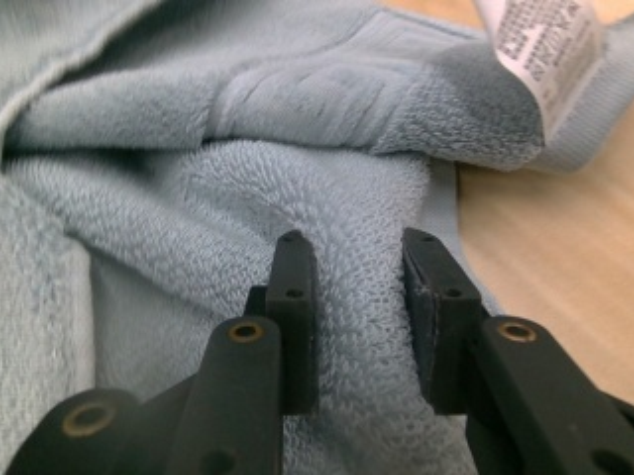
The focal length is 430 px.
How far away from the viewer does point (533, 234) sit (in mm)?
144

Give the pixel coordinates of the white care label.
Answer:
(543, 50)

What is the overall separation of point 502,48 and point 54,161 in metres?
0.13

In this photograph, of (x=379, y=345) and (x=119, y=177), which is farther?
(x=119, y=177)

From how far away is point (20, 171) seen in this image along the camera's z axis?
0.13 metres

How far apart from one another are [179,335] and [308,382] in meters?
0.04

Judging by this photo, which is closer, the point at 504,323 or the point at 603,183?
the point at 504,323

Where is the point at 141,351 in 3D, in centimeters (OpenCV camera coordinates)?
(-4.1, 2.7, 10.1)

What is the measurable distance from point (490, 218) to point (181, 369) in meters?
0.11

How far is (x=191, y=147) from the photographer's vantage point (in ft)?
0.40

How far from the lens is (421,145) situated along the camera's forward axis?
0.12 m

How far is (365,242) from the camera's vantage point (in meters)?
0.09

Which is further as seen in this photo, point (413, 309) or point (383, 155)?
point (383, 155)

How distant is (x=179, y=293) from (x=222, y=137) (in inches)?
1.86

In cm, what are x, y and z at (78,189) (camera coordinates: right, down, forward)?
(-6.7, -1.4, 12.0)

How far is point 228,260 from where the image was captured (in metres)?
0.10

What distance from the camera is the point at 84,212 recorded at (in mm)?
116

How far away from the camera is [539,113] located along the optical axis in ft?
0.32
